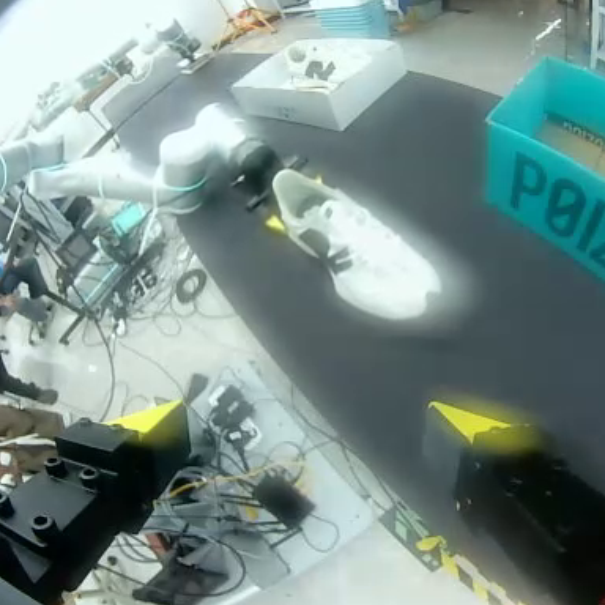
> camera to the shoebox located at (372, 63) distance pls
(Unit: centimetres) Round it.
about 62 centimetres
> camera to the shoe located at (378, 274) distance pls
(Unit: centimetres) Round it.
about 41 centimetres
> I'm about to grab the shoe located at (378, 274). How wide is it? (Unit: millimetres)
about 97 millimetres
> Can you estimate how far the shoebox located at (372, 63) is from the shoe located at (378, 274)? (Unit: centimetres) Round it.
about 53 centimetres
